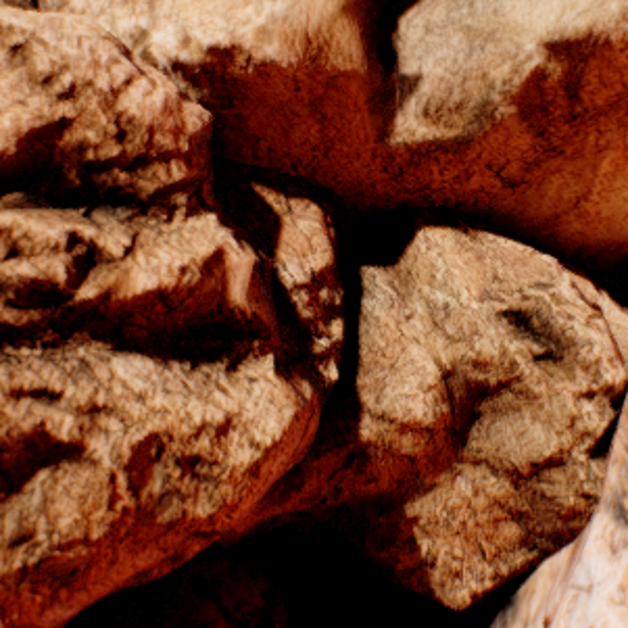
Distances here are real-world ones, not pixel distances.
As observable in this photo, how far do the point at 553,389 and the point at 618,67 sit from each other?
4.12 meters

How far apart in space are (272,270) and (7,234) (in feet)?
9.45

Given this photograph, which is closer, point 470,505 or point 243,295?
point 243,295

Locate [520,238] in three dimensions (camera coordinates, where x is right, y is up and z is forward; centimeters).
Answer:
(319, 118, 993)

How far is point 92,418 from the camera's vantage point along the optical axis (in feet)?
24.1

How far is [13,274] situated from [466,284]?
539cm

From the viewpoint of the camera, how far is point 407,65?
7625mm

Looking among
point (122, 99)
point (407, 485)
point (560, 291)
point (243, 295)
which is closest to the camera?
point (122, 99)

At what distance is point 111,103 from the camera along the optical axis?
659cm

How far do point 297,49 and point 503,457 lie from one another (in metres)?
6.13

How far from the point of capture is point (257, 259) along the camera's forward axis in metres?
7.67

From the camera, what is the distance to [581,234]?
967 cm

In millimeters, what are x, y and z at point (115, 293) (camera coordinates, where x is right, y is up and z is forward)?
(-1892, 269, 6812)

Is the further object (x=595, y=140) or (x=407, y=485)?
(x=407, y=485)

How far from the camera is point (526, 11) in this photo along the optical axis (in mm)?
6875

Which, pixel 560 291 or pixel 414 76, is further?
pixel 560 291

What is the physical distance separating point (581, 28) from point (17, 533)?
26.7 ft

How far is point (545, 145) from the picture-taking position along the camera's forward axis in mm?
8042

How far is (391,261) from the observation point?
927 centimetres

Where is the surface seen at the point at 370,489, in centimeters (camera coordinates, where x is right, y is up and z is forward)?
(88, -244, 1035)

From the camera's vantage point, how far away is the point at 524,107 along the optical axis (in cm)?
746

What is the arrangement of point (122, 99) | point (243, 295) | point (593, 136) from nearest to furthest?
point (122, 99), point (243, 295), point (593, 136)

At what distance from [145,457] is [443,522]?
4.78 meters
